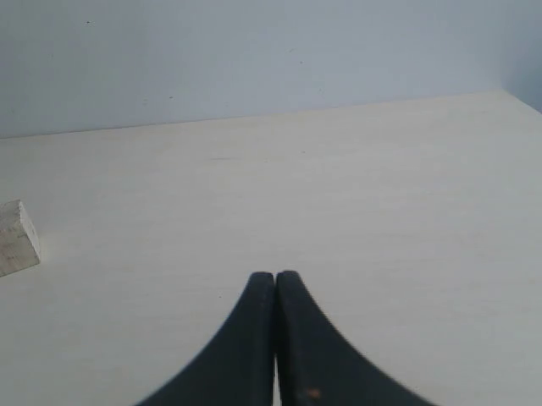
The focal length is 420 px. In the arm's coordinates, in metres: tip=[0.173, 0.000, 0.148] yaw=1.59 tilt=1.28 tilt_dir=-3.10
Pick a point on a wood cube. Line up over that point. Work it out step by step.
Wood cube: pixel (17, 238)
Spot straight below the gripper: below the picture
Error right in the picture: about -0.248 m
Error up in the picture: about 0.214 m
Picture right, in the arm's axes = (cos(yaw), sin(yaw)) = (cos(1.59), sin(1.59)) = (-0.019, 1.000)
Picture up, in the arm's axes = (-sin(yaw), cos(yaw)) = (-1.000, -0.019)
Move = error right * picture right + error up * picture up = -0.248 * (-0.019, 1.000) + 0.214 * (-1.000, -0.019) = (-0.209, -0.252) m
Target = tip + move = (0.173, 0.000) + (-0.209, -0.252) = (-0.036, -0.252) m
Length of the move = sqrt((-0.209)^2 + (-0.252)^2) = 0.327 m
Lined up already (within 0.02 m)? 0.327 >= 0.02, so no
